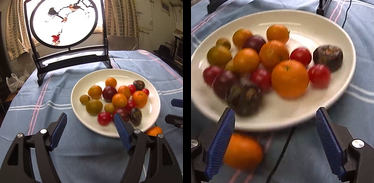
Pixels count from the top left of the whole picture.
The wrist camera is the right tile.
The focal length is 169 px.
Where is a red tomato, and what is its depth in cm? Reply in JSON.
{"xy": [319, 74], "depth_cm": 19.8}
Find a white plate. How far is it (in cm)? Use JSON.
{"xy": [275, 15], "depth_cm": 33.4}
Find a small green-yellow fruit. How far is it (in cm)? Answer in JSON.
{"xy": [223, 42], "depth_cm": 27.3}
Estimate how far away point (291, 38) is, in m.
0.303
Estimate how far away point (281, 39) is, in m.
0.271
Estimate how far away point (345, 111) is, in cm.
18.9
